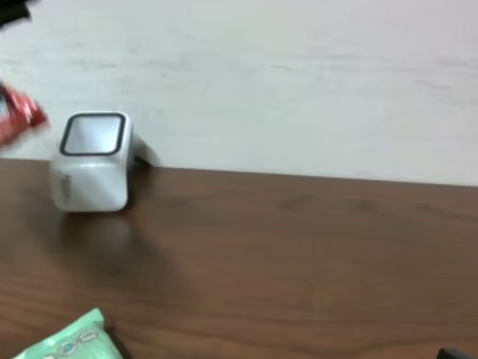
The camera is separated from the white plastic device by 49.7 cm.
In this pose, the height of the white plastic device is 8.6 cm.
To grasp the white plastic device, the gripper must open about 9.2 cm.
